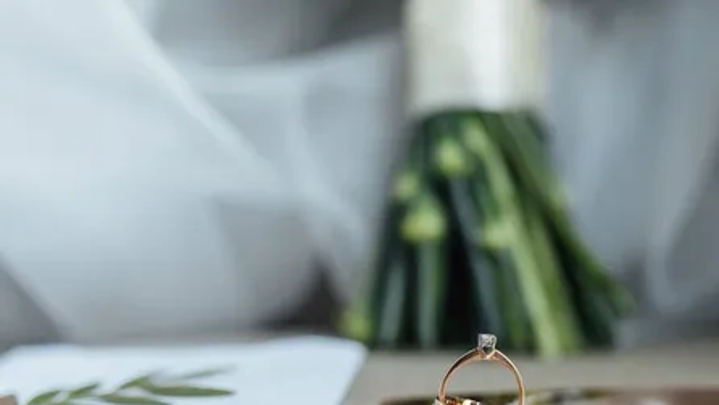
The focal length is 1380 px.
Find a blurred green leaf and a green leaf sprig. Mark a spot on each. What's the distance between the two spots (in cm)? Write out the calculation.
Blurred green leaf: at (184, 391), depth: about 31.4 cm
Green leaf sprig: at (118, 396), depth: about 30.9 cm
Offset across the image: about 1.4 cm
Depth offset = 31.4 - 30.9 = 0.5 cm
Distance = sqrt(offset across the image^2 + depth offset^2) = sqrt(1.4^2 + 0.5^2) = 1.5 cm
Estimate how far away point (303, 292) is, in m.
0.421
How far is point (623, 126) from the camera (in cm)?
42.2
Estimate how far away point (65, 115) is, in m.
0.390
